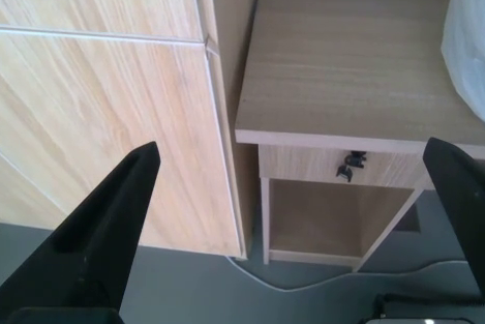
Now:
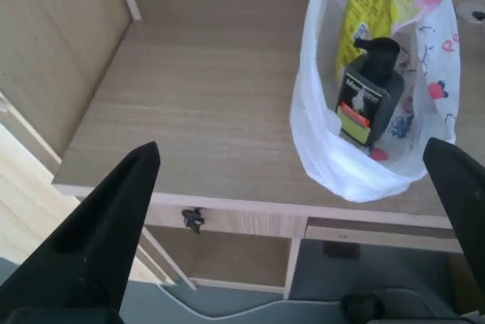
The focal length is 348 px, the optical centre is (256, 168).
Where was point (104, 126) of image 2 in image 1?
[267, 82]
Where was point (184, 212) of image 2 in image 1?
[348, 156]
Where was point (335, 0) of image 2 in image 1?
out of view
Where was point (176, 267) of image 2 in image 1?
[266, 235]
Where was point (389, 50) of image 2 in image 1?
out of view
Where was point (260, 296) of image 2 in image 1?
[329, 269]
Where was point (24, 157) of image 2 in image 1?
[203, 107]
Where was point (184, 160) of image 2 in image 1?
[352, 110]
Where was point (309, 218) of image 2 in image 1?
hidden
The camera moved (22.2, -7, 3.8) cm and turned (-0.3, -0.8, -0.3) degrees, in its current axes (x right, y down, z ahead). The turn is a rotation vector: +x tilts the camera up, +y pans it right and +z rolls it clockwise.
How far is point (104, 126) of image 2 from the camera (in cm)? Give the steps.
Match in image 1: (267, 82)
Lens distortion: small
Corrected for the turn = (267, 82) rotated by (0.3, 0.8, 0.3) degrees = (272, 80)
Disparity in x = 272 - 104 = 168 px
Pixels from centre = 272 - 256 = 16 px
Depth = (focal length × move right - pixels from centre × move ahead) / disparity = (348 × 22.2 - 16 × 3.8) / 168 = (7725.6 - 60.8) / 168 = 7664.8 / 168 = 45.6 cm
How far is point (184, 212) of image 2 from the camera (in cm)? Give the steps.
Match in image 1: (348, 156)
Lens distortion: small
Corrected for the turn = (348, 156) rotated by (0.3, 0.8, 0.3) degrees = (353, 155)
Disparity in x = 353 - 184 = 169 px
Pixels from centre = 353 - 256 = 97 px
Depth = (focal length × move right - pixels from centre × move ahead) / disparity = (348 × 22.2 - 97 × 3.8) / 169 = (7725.6 - 368.6) / 169 = 7357 / 169 = 43.5 cm
